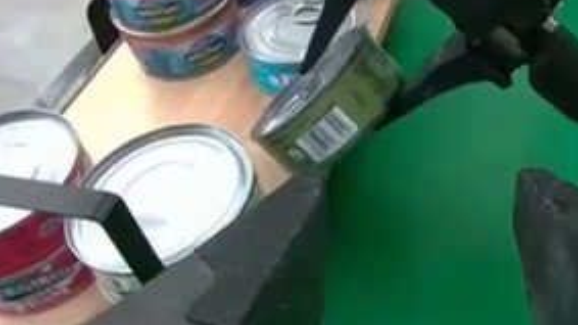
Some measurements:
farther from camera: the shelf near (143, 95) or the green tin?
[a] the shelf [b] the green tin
a
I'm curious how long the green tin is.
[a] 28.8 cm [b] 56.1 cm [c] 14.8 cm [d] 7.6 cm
d
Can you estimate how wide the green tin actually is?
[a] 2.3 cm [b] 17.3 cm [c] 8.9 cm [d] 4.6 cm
d
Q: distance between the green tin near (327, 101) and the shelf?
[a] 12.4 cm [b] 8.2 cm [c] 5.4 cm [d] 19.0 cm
d
